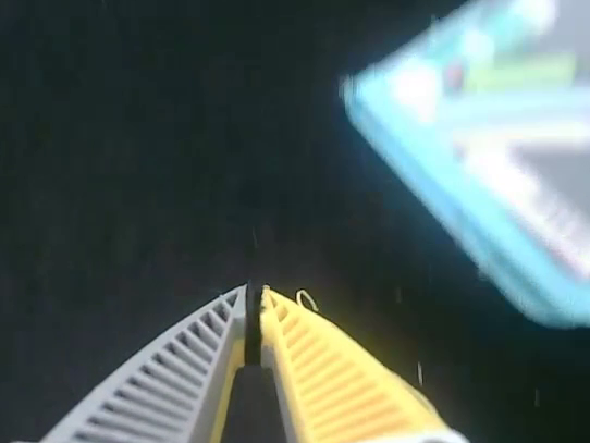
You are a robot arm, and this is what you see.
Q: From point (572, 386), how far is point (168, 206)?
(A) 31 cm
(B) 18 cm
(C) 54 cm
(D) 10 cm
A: (B) 18 cm
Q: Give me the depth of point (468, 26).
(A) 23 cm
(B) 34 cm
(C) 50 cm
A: (A) 23 cm
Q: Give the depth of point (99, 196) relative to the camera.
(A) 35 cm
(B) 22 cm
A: (B) 22 cm
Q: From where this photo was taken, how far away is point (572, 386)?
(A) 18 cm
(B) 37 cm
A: (A) 18 cm
